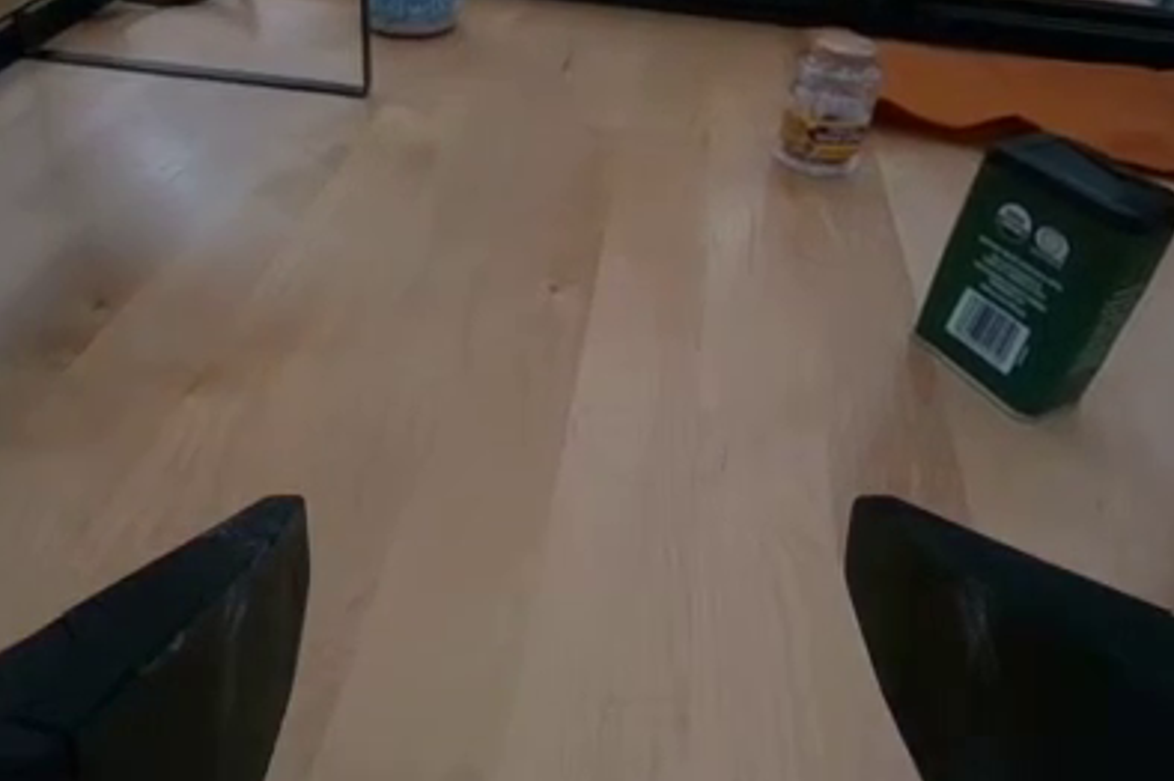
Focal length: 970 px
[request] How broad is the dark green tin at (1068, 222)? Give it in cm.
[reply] 6.3 centimetres.
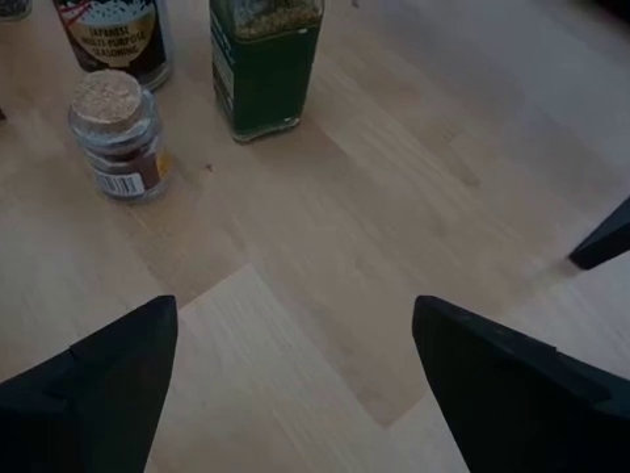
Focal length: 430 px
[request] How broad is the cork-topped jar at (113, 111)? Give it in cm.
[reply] 3.7 centimetres.
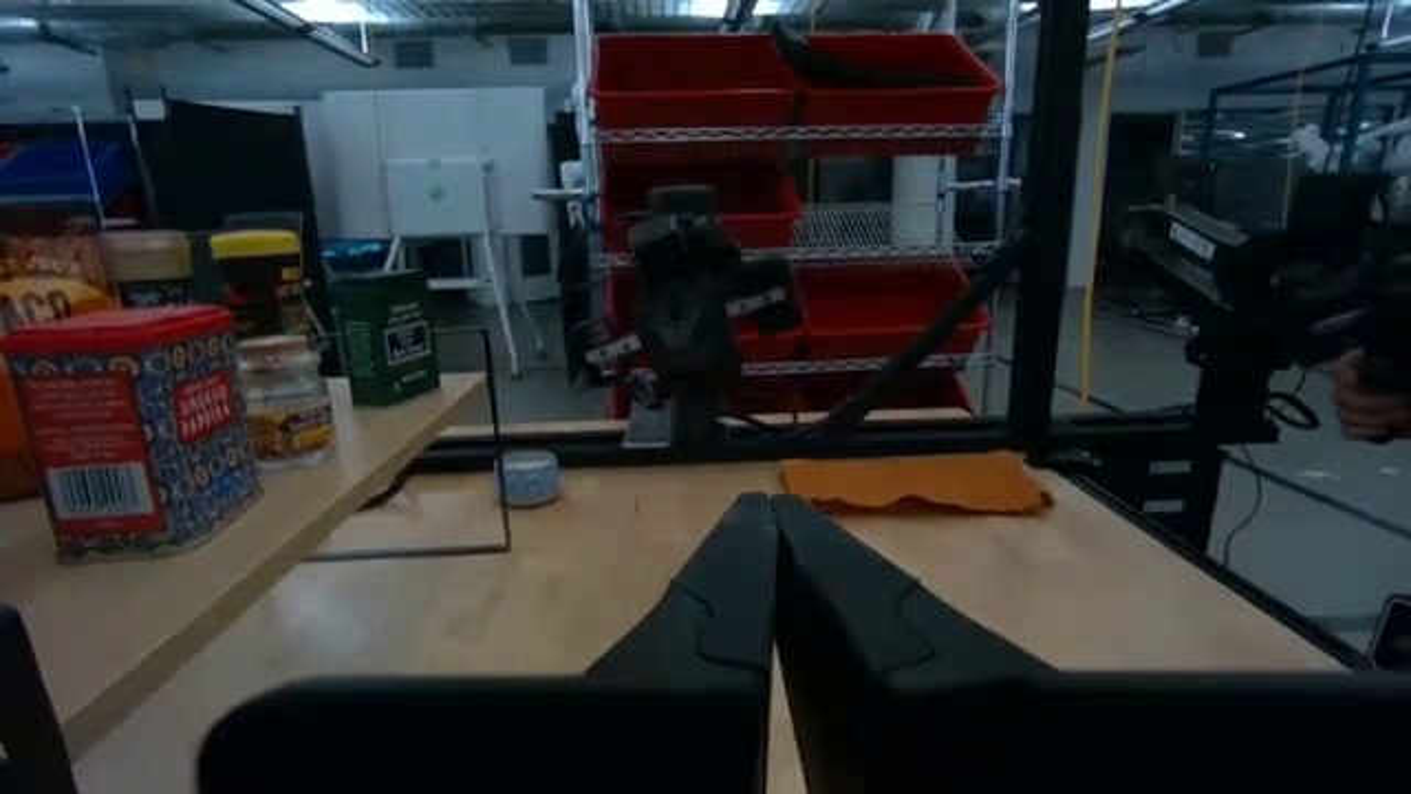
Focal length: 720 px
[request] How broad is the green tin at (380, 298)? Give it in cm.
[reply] 5.6 centimetres.
